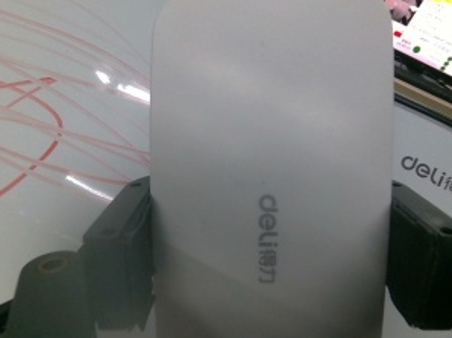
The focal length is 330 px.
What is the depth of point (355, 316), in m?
0.085
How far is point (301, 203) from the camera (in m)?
0.080
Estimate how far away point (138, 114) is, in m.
0.140
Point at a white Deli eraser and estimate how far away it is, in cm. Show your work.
Pixel: (269, 178)
Opposite edges: (150, 177), (390, 177)
Size in the image = 390 − 150 = 240 px
Actual size ≈ 6.0 cm
Depth = focal length × actual size / size in the image = 330 × 6.0 / 240 = 8.2 cm
